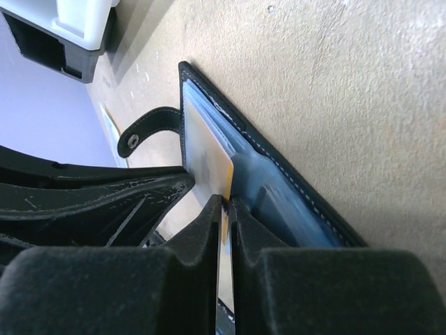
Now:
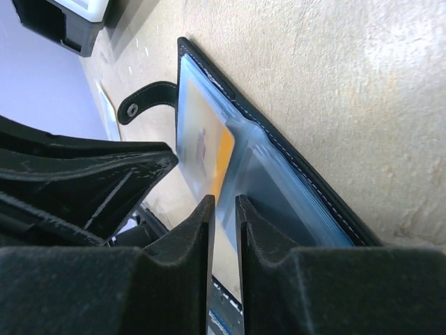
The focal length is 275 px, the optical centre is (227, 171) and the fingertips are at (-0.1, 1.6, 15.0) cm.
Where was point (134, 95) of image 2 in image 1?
[134, 125]
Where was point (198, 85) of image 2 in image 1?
[202, 113]
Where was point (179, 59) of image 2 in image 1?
[181, 85]
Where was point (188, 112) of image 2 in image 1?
[194, 138]
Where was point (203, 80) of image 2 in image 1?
[208, 108]
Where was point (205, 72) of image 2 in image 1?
[210, 100]
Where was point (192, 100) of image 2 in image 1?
[197, 127]
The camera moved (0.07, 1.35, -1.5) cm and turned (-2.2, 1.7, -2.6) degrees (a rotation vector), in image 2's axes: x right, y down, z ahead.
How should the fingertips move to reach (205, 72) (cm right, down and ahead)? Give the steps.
Same point in image 1: (210, 100)
Lens distortion: small
With the camera's turn undone = (210, 100) rotated by (2.2, -1.7, 2.6) degrees = (205, 88)
Parallax in y = 88 - 72 = 16 px
Pixels from centre = 88 - 171 = -83 px
Depth = (focal length × move down - pixels from centre × move ahead) / parallax = (275 × 1.35 - (-83) × (-1.5)) / 16 = (371.25 - 124.5) / 16 = 246.75 / 16 = 15.4 cm
Right of the camera = (x - centre x) × depth / focal length = (205 - 227) × 15.4 / 275 = -1.2 cm
Down from the camera = (y - centre y) × depth / focal length = (72 - 171) × 15.4 / 275 = -5.5 cm
From the fingertips = (right, down, depth) - fingertips = (-1.2, -5.5, 15.4) - (-0.1, 1.6, 15.0) = (-1.1, -7.1, 0.4) cm
Would the fingertips close on that exact spot? no
